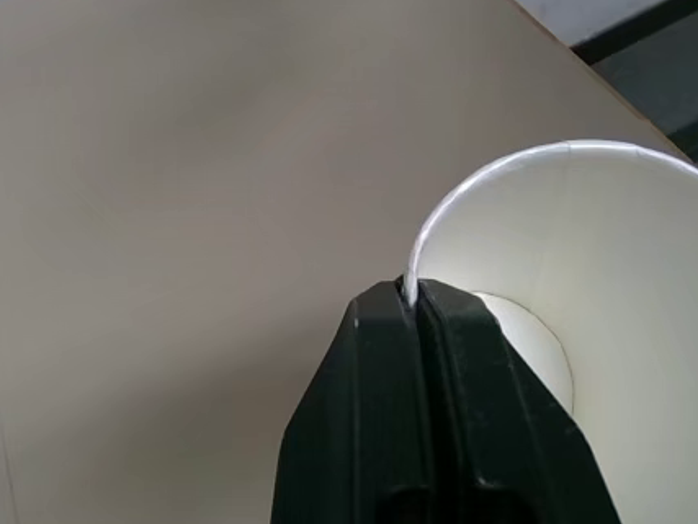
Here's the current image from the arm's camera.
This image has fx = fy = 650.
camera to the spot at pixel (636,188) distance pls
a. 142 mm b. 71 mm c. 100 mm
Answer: c.
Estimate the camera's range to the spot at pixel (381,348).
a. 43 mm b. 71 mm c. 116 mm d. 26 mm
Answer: b.
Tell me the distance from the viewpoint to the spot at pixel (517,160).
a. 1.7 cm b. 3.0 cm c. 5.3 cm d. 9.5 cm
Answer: d.
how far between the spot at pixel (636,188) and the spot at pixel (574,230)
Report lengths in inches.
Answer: 0.7 in
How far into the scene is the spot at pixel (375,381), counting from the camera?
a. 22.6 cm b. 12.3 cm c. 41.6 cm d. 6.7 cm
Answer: d.
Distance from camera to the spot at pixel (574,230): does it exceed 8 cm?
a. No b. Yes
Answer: b.
